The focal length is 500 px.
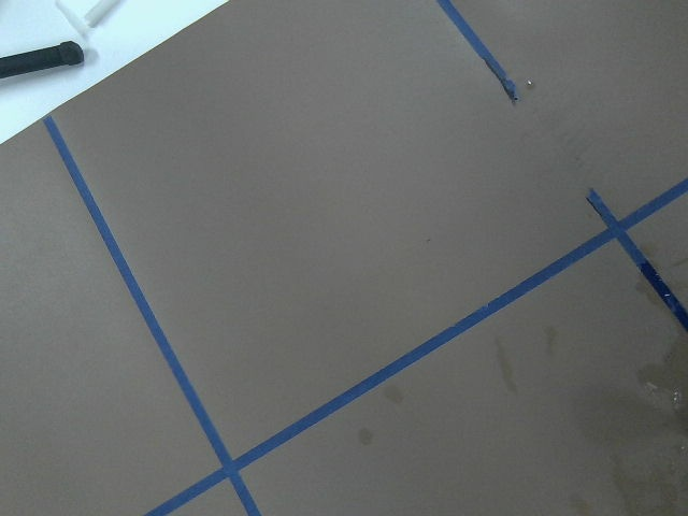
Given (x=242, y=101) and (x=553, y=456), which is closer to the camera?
(x=553, y=456)

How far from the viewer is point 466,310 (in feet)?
1.449

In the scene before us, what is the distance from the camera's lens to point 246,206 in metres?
0.477

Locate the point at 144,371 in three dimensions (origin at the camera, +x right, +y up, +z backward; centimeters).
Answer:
(-18.5, -10.2, -46.2)

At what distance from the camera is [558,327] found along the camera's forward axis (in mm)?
431

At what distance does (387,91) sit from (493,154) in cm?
11.8

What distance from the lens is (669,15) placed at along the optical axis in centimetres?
46.5

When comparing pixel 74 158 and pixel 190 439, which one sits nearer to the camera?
pixel 190 439

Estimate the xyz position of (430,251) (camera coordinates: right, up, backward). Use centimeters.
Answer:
(7.8, 0.9, -45.3)

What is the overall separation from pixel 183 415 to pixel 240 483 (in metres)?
0.079

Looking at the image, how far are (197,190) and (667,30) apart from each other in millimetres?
468

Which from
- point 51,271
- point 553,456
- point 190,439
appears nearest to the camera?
point 553,456

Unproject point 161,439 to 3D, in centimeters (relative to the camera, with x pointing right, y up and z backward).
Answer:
(-16.5, -16.1, -45.1)

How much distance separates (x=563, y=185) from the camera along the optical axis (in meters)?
0.450

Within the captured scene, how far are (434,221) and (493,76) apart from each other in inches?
5.96

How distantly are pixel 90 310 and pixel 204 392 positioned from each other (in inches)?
5.43

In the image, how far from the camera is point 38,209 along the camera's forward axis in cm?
49.8

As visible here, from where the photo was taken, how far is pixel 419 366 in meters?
0.438

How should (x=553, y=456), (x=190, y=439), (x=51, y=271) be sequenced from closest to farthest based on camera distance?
1. (x=553, y=456)
2. (x=190, y=439)
3. (x=51, y=271)

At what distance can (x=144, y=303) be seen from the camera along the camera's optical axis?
472mm

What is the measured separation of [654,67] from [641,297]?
215 mm

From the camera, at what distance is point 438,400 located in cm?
43.2

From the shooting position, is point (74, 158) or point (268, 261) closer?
point (268, 261)
